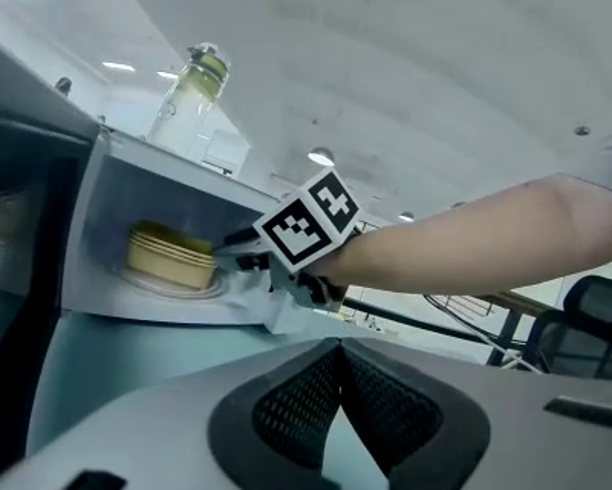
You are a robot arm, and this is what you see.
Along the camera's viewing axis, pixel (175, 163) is 28 centimeters out.
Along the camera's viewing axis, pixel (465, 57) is 192 centimeters out.
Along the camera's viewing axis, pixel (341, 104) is 383 centimeters out.
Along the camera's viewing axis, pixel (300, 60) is 310 centimeters out.
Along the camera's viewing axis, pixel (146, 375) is 24 centimeters out.
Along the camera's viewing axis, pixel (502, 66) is 173 centimeters out.
